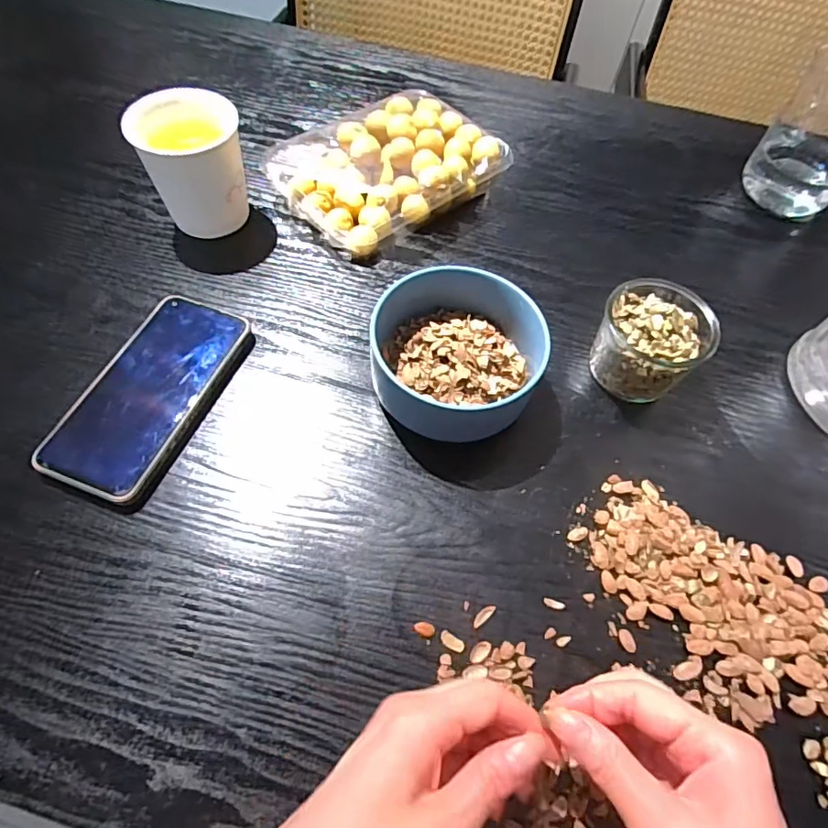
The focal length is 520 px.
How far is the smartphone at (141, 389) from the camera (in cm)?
37.8
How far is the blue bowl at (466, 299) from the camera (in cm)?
38.0
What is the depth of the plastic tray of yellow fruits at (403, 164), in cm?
49.3
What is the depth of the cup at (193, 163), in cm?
43.9
